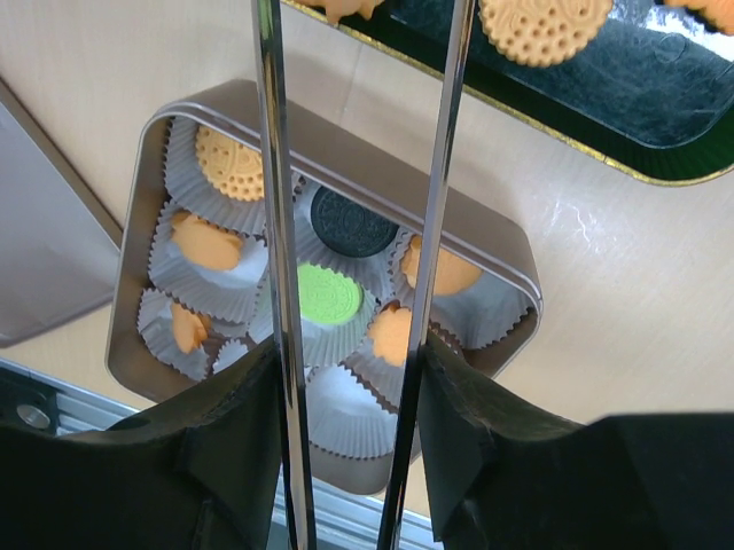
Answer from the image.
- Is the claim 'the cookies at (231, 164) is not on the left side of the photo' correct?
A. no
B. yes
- A. no
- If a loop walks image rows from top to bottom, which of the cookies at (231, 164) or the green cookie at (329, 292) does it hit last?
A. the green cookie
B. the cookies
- A. the green cookie
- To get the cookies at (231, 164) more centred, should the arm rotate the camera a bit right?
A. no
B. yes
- A. no
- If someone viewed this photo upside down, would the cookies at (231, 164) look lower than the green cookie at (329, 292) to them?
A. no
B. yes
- B. yes
